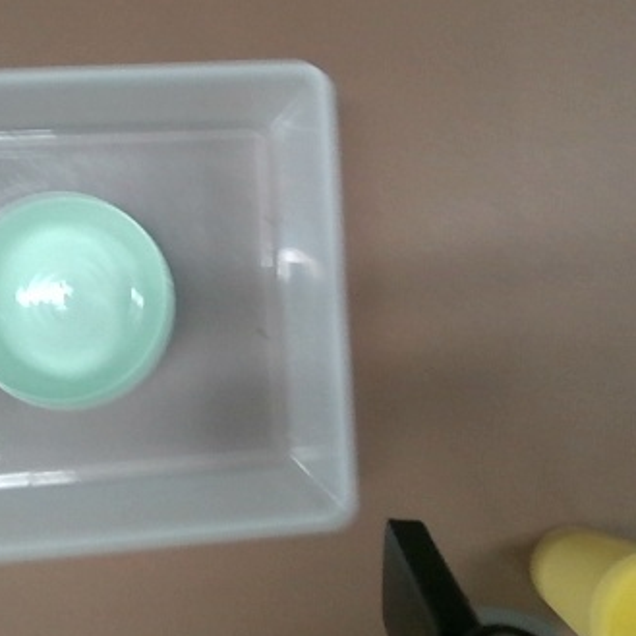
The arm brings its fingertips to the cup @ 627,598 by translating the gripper 251 millimeters to the right, 144 millimeters down and 255 millimeters forward.
